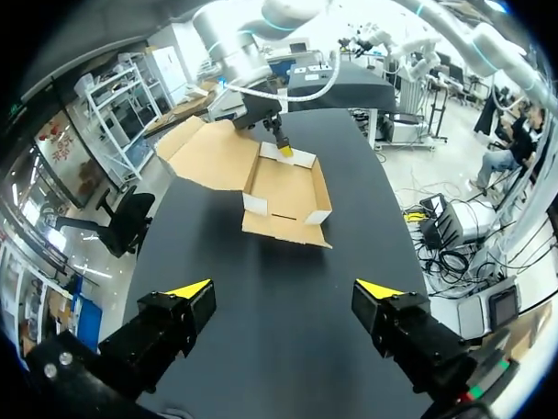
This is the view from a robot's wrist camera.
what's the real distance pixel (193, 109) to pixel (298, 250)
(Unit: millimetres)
About 1424 millimetres
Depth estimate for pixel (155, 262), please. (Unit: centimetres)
About 42.7 centimetres
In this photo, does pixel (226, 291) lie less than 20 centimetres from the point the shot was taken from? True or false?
False
